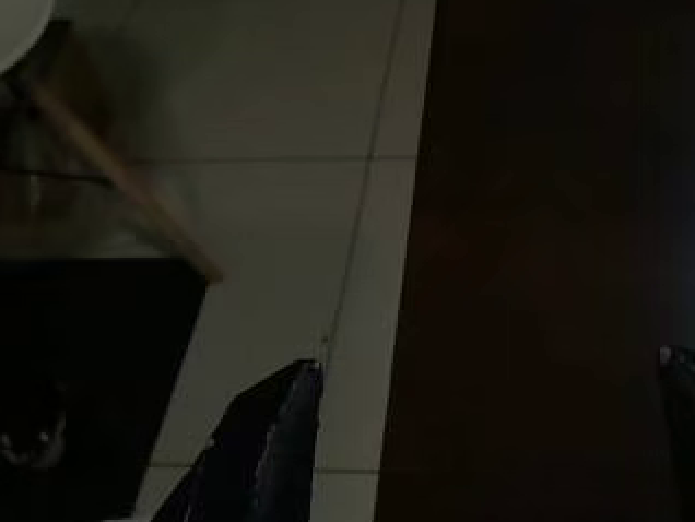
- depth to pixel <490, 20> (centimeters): 30.4
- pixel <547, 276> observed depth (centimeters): 21.8
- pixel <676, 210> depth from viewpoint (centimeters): 22.5
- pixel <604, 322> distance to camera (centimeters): 20.5
